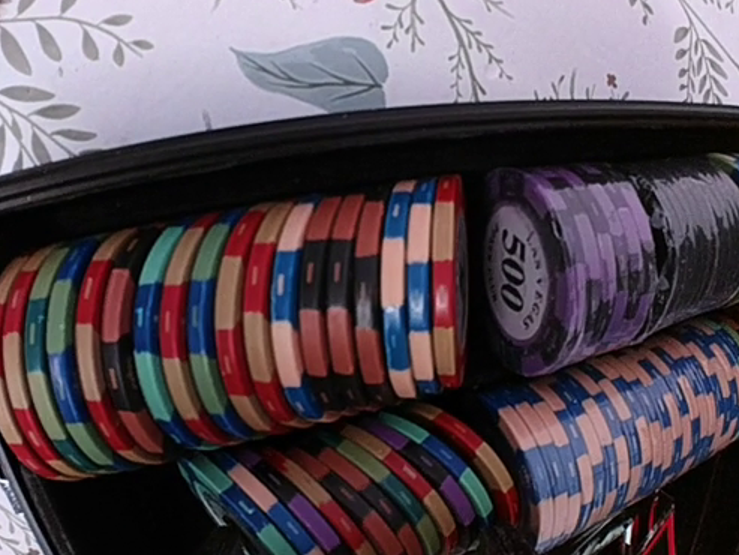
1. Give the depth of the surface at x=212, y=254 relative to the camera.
6.9 cm
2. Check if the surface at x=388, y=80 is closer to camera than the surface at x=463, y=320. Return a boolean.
false
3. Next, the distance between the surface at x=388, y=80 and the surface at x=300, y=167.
4.2 cm
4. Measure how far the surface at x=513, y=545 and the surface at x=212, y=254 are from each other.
7.0 cm
